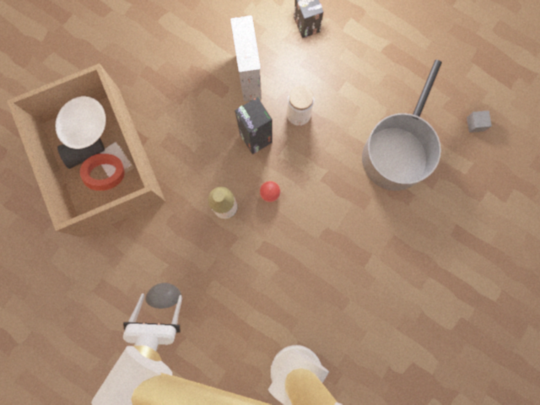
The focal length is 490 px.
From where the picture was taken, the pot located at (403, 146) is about 1.46 m away.
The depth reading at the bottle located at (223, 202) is 1.27 m.
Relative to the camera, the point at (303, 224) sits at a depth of 1.42 m.
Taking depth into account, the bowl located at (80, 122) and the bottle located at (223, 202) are 0.49 m apart.
